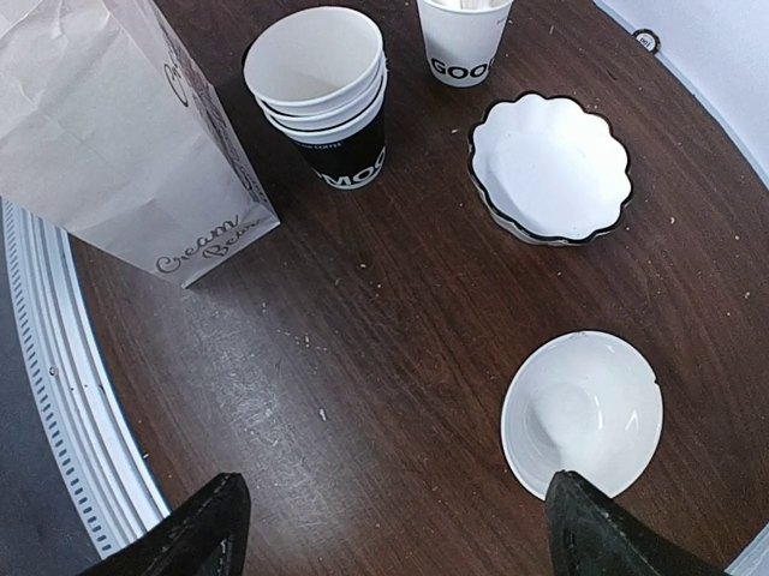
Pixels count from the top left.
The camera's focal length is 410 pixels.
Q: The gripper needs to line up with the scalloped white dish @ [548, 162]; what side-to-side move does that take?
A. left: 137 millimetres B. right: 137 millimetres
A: B
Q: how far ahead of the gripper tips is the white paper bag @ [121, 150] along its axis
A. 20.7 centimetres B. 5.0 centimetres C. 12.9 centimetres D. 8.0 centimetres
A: C
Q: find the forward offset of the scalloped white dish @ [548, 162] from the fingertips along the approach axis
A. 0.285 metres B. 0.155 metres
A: A
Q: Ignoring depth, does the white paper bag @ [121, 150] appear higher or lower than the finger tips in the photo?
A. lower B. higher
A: B
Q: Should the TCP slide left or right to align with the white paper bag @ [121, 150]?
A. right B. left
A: B
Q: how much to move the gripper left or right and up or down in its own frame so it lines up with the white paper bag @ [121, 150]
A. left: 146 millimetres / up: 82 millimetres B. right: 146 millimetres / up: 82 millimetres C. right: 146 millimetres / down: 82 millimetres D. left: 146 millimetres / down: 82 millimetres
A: A
